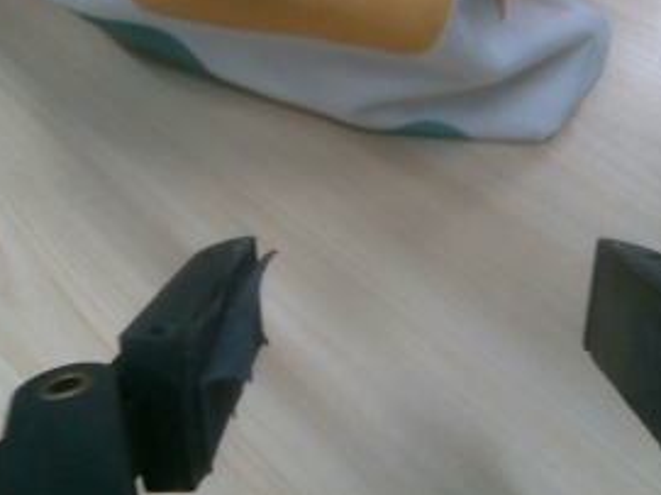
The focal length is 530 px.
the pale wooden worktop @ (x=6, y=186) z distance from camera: 7.7 inches
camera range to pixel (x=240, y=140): 8.0 inches
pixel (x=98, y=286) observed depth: 6.7 inches
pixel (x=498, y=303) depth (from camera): 6.4 inches
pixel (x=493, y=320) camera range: 6.2 inches
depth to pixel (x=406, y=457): 5.4 inches
